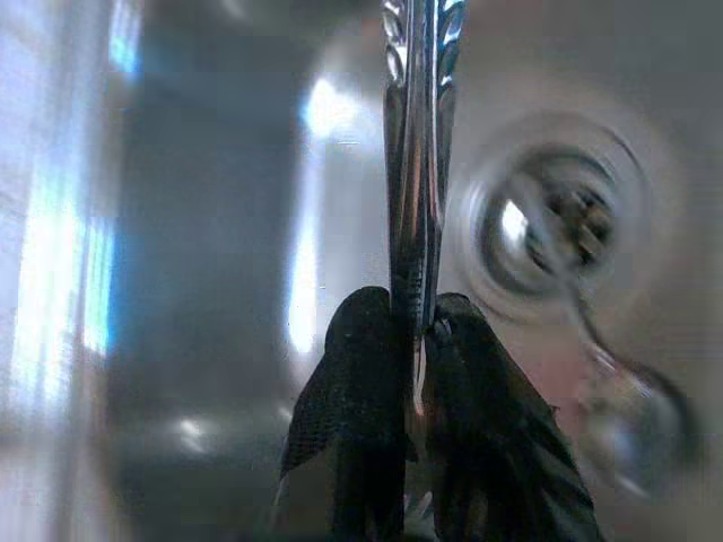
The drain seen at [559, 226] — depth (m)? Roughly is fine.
0.22 meters
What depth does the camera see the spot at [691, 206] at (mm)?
181 millimeters
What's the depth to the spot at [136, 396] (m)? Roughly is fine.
0.26 meters
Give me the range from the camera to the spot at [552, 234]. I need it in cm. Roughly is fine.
23 centimeters
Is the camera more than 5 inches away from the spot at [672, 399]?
yes
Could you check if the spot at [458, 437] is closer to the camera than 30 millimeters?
no
